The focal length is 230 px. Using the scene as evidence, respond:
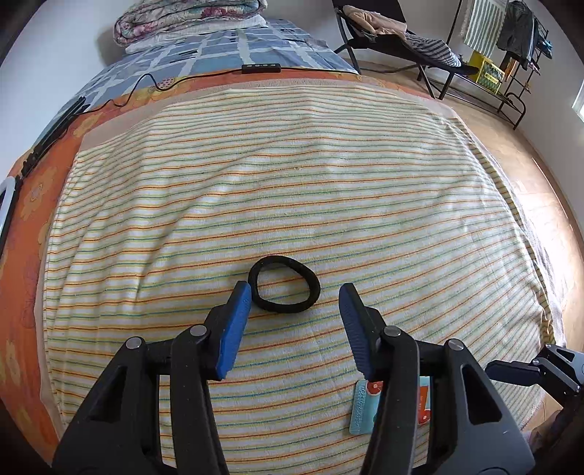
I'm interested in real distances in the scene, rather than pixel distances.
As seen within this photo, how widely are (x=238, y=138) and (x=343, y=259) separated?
0.14 metres

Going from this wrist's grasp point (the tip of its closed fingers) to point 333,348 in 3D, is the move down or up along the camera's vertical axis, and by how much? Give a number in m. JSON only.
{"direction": "down", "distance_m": 0.034}

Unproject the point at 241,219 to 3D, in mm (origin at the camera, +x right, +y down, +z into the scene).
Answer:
(-35, -8, 151)

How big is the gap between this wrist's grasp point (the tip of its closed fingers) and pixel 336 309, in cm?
2.9

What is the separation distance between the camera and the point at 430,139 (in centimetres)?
23.2

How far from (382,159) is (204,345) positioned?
20.6 cm

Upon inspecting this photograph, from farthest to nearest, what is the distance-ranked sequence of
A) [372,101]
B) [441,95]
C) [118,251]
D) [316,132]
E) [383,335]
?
[441,95] > [372,101] > [316,132] > [118,251] > [383,335]

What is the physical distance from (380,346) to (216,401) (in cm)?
9.5

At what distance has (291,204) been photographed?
0.529 feet

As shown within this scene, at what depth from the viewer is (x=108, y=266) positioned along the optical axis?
0.398 feet

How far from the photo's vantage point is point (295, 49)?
469 millimetres

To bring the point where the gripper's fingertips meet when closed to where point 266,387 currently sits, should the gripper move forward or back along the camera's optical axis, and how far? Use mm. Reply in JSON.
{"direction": "back", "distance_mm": 28}

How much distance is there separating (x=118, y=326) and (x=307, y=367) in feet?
0.40

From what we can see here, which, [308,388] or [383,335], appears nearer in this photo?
[383,335]

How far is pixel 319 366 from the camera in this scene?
0.11 metres

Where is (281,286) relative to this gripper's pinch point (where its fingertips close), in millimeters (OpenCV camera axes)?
(-7, -1, 2)

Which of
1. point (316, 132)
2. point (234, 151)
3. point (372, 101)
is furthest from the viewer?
point (372, 101)

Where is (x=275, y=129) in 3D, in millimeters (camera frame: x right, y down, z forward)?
(-17, -97, 200)

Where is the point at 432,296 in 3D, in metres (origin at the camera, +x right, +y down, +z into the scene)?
(0.102, 0.048, 0.136)

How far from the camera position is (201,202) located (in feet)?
0.50

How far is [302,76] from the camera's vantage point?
0.32 meters

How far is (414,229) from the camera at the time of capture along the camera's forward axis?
16.2 cm

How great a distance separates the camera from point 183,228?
0.14 metres

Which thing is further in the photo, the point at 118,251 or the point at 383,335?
the point at 118,251

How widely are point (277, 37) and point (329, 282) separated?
2.733 feet

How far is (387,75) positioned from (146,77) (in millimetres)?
1492
